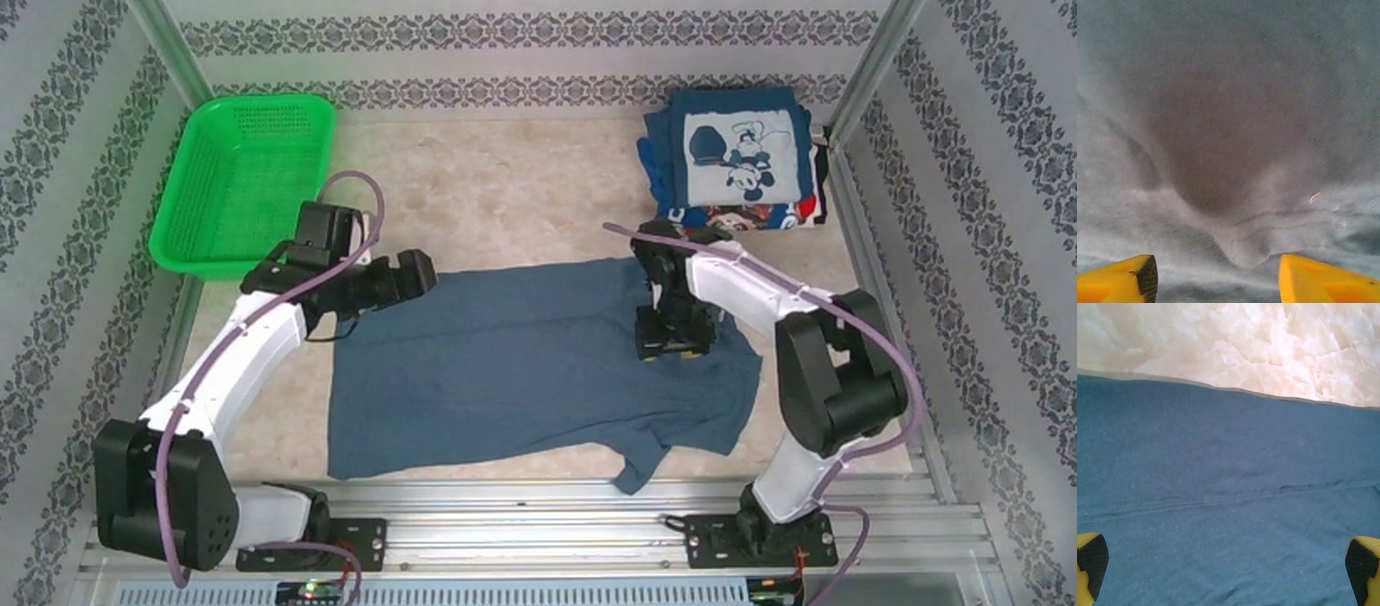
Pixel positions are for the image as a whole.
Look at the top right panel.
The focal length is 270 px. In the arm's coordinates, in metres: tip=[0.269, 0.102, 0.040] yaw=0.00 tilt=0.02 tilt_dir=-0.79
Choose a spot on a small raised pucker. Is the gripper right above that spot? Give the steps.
Small raised pucker: at (1240, 252)
Where the gripper would land: (1216, 213)
Error right in the image ≈ 0.012 m
Error up in the image ≈ -0.025 m
Image right, in the arm's axes = (cos(yaw), sin(yaw)) = (cos(0.00), sin(0.00)) = (1.000, 0.000)
Image up, in the arm's axes = (-sin(yaw), cos(yaw)) = (0.000, 1.000)
Move = error right · image right + error up · image up = 0.012 · (1.000, 0.000) + (-0.025) · (0.000, 1.000) = (0.012, -0.025) m
Goal = tip + move = (0.269, 0.102) + (0.012, -0.025) = (0.281, 0.077) m
Distance to move = √(0.012² + (-0.025)²) = 0.028 m
Lined up (within 0.02 m)? 0.028 ≥ 0.02, so no
